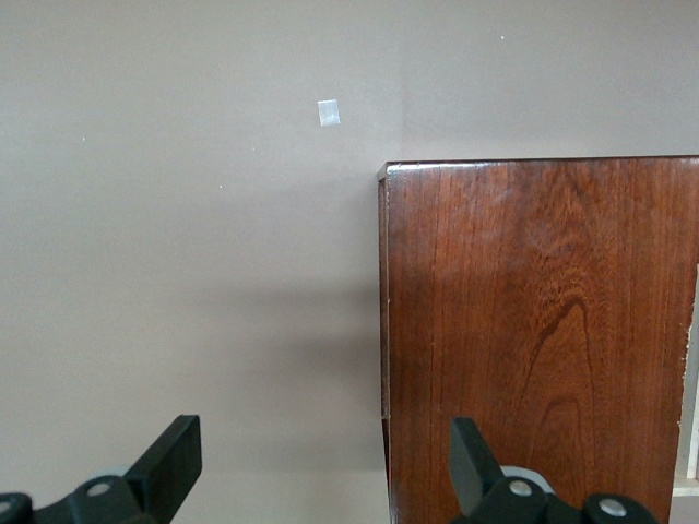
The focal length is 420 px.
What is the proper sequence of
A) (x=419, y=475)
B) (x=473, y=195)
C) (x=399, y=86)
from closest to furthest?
(x=473, y=195)
(x=419, y=475)
(x=399, y=86)

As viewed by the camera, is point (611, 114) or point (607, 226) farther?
point (611, 114)

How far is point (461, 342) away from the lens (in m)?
0.356

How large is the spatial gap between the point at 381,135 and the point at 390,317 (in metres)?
0.268

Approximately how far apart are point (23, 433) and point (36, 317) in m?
0.179

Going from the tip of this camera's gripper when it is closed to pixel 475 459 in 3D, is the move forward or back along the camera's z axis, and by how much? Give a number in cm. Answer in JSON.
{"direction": "back", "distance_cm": 4.6}

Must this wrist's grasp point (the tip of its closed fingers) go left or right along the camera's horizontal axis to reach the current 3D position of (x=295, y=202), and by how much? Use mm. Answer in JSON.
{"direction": "left", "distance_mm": 63}

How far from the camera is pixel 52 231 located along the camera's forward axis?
1.813 ft

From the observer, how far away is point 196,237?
55.2 centimetres

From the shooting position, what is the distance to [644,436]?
37.0cm

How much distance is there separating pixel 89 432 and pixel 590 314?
66.1 centimetres

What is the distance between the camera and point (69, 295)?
56.8 cm

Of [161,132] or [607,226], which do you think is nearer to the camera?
[607,226]

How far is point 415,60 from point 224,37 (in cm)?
23.3

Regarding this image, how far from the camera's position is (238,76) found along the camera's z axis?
51.6 cm

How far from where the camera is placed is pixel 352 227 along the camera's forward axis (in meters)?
0.547

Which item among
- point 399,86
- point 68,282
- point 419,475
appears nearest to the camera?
point 419,475

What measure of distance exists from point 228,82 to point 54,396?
0.498 metres

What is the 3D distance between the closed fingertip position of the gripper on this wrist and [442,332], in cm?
20.9

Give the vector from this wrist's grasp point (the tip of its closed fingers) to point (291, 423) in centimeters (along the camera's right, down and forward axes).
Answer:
(-7.7, 15.8, 43.2)

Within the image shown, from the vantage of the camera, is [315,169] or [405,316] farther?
[315,169]

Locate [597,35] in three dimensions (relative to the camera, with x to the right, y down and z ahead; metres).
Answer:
(0.294, -0.278, 0.503)

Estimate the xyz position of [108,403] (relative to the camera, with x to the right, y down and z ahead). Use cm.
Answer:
(-34.6, 19.4, 59.5)

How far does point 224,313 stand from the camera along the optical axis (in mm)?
569

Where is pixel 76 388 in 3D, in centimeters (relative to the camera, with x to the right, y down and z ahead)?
(-38.9, 17.1, 59.1)

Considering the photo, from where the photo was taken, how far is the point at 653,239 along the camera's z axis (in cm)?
33.9

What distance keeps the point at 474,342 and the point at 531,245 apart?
9.2 cm
